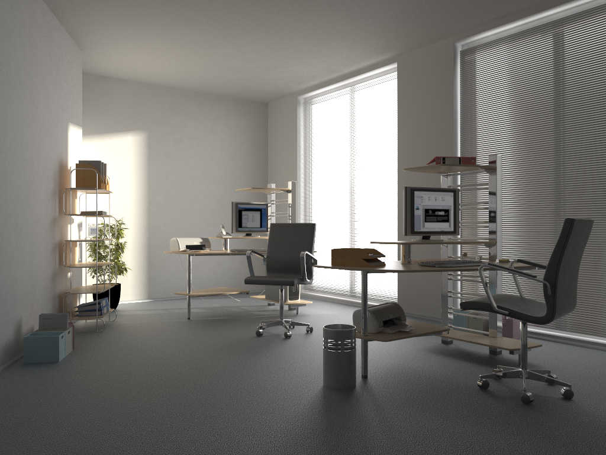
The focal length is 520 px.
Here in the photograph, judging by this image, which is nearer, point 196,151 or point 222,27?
point 222,27

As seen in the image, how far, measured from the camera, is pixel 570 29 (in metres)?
4.56

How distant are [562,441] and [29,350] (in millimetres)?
3529

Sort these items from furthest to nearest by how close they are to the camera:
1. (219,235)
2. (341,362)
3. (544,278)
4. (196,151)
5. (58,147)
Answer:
(196,151), (219,235), (58,147), (341,362), (544,278)

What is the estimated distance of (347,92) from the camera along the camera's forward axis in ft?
22.8

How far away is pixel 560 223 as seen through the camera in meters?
4.63

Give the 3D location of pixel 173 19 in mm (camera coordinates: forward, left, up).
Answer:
(5031, 1245, 1988)

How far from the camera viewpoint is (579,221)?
9.58ft

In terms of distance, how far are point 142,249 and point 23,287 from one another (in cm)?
303

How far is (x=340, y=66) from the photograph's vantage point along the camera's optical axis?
649cm

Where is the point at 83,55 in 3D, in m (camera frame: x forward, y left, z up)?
(6.08, 2.54, 1.99)

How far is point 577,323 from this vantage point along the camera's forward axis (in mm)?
4508

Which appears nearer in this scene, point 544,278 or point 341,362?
point 544,278

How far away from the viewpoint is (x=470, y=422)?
2.67 meters

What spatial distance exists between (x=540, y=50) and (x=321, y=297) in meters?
4.07

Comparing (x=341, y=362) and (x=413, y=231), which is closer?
(x=341, y=362)

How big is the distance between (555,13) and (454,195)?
6.80 feet

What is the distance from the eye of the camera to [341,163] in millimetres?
7209

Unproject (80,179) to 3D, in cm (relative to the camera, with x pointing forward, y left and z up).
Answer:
(518, 220, 47)

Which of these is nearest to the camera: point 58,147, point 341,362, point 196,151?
point 341,362

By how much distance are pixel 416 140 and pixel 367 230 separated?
52.2 inches

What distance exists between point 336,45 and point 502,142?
2.06 metres

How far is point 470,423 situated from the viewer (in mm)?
2659
